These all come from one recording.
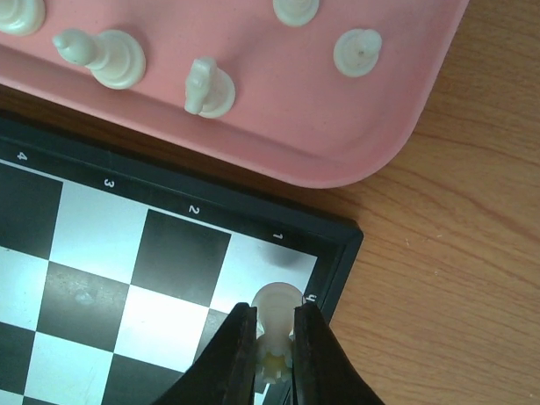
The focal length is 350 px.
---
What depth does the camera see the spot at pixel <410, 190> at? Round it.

about 14 cm

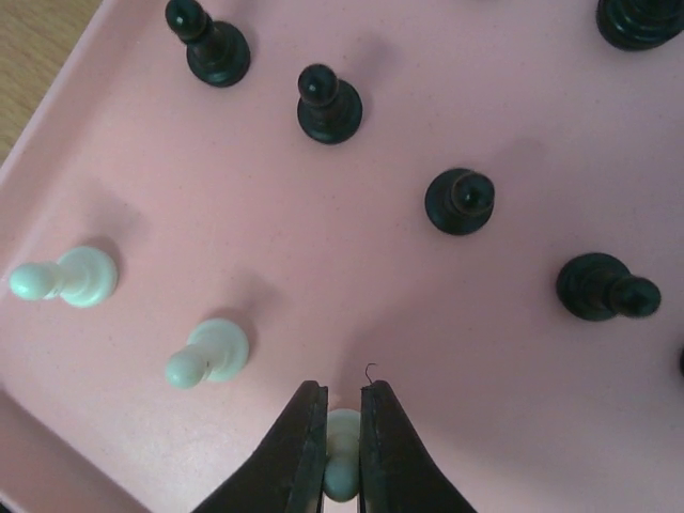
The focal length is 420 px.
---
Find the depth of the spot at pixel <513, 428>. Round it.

about 10 cm

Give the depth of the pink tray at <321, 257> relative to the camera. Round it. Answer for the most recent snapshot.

about 11 cm

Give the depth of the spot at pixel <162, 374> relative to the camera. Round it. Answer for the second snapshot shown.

about 11 cm

